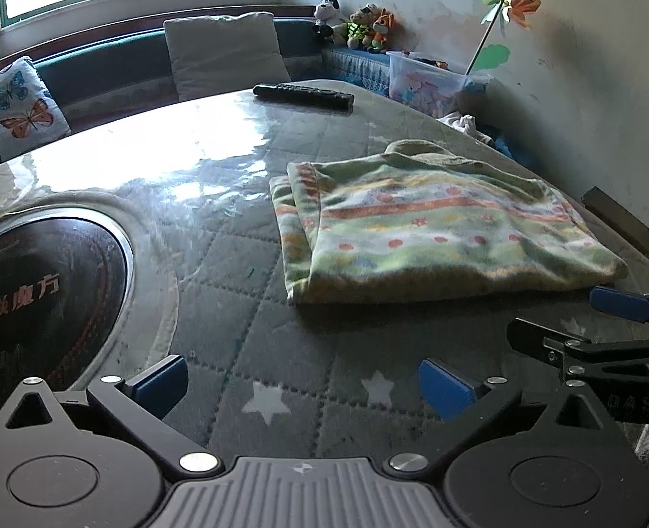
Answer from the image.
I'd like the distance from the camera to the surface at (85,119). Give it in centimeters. 131.1 cm
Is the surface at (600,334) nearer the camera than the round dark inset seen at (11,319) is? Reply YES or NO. NO
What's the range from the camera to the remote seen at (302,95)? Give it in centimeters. 52.9 cm
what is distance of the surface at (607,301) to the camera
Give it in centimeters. 20.4 cm
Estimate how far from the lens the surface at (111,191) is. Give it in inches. 12.1 in
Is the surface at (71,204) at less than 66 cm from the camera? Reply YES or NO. YES
